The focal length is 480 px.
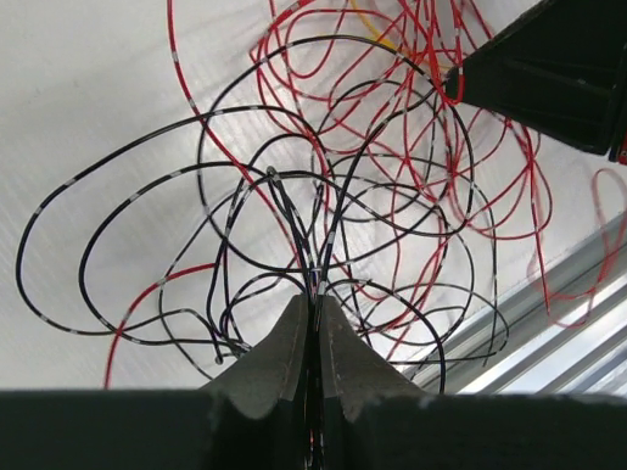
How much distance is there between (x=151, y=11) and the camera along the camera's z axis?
21.1 centimetres

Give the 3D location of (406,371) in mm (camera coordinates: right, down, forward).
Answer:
(54, 83, 283)

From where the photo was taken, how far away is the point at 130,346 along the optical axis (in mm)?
230

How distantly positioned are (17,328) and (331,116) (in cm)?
17.8

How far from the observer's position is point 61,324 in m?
0.219

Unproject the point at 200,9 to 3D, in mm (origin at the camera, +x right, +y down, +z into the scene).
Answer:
(-52, -101, 216)

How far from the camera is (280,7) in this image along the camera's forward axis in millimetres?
227

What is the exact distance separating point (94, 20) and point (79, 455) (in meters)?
0.218

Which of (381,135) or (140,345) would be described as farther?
(381,135)

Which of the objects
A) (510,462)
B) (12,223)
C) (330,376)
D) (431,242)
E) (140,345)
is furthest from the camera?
(431,242)

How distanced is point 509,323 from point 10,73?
0.981ft

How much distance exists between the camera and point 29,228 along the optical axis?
209 mm

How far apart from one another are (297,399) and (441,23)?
0.228 m

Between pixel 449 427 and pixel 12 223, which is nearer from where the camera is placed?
pixel 449 427

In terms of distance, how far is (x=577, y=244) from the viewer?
307 millimetres

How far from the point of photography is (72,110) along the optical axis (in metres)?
0.207

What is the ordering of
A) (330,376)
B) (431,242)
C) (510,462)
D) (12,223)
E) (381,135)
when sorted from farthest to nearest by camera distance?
(431,242)
(381,135)
(12,223)
(330,376)
(510,462)

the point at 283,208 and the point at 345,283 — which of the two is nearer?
the point at 283,208

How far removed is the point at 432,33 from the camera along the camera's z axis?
250 millimetres

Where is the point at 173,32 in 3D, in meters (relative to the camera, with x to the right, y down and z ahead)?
(-0.063, -0.090, 0.215)

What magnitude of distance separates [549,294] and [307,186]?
0.181 meters

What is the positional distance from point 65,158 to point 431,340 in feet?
0.715

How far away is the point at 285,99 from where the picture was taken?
234 millimetres
